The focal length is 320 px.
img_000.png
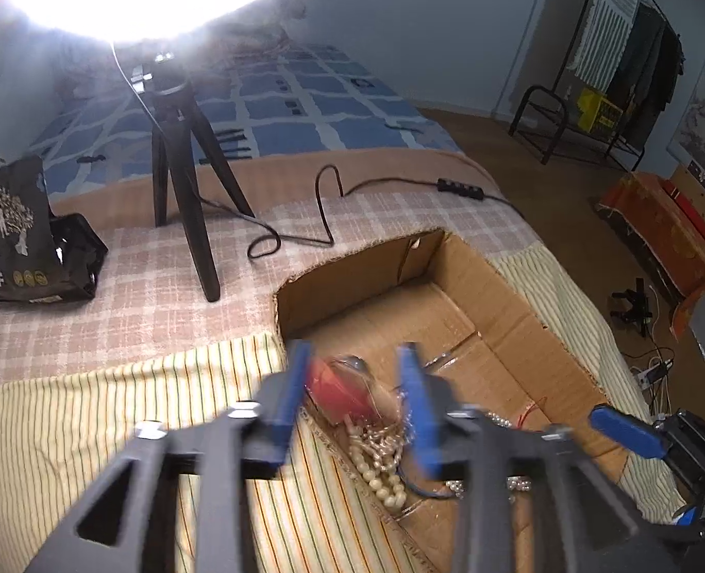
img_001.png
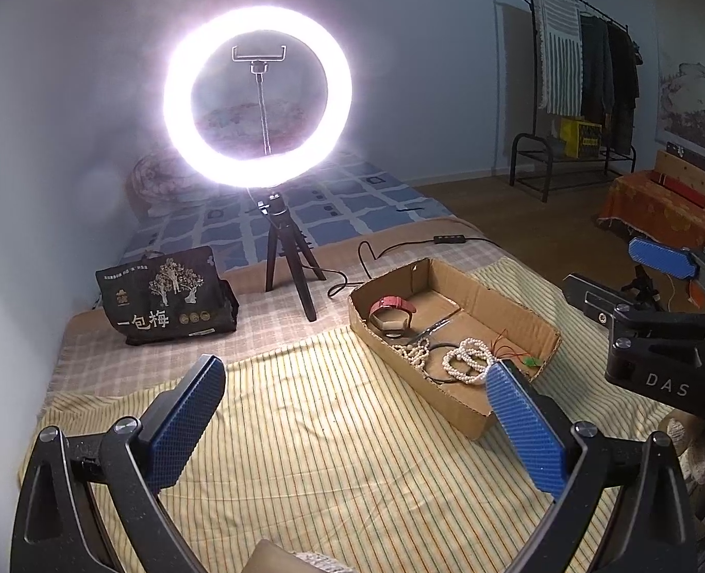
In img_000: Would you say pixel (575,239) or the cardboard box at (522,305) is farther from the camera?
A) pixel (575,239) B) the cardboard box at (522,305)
A)

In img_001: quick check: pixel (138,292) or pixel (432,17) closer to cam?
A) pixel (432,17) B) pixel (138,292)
B)

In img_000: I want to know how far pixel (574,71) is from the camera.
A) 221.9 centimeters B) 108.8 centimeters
B)

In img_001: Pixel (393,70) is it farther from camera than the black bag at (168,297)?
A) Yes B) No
A)

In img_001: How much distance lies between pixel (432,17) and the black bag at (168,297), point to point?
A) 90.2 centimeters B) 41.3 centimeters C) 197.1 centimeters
C)

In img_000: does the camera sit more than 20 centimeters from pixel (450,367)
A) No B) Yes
B)

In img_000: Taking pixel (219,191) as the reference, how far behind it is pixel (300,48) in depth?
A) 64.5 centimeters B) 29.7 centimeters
A)

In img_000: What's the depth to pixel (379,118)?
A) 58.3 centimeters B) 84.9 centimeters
A)

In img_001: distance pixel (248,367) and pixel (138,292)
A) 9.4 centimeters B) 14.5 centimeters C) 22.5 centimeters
C)

